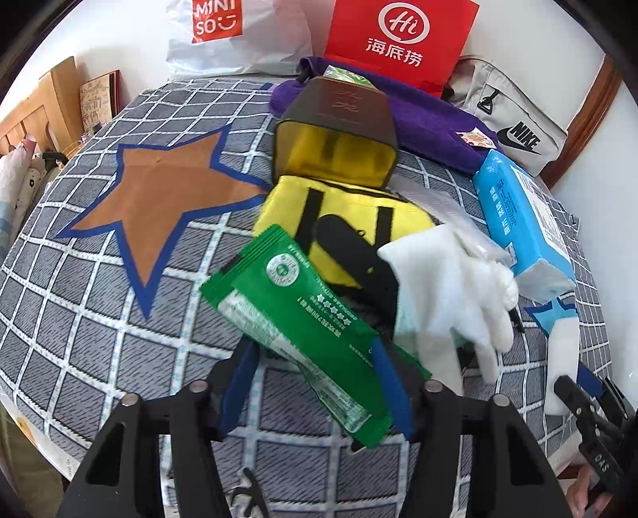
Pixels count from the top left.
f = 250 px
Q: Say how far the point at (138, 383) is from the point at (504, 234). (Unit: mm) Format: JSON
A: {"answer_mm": 305}
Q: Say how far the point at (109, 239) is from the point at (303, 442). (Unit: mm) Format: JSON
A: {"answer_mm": 182}
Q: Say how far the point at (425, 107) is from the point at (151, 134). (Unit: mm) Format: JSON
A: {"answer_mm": 427}
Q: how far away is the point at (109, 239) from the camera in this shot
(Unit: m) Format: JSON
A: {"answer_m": 0.129}
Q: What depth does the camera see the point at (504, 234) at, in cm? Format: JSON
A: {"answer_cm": 18.1}
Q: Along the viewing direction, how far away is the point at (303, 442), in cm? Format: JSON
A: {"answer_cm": 10.2}
